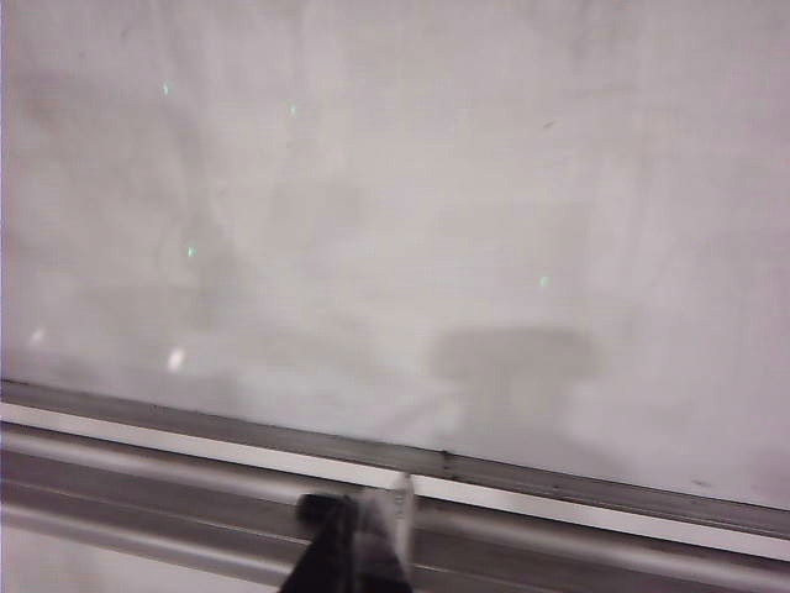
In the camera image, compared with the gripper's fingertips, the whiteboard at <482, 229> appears higher.
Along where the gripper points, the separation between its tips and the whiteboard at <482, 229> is 18.2 centimetres.
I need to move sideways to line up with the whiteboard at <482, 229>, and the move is 4.3 centimetres right.
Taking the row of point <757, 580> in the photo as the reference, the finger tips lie above it.
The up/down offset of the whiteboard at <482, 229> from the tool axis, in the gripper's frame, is 3.1 centimetres down.
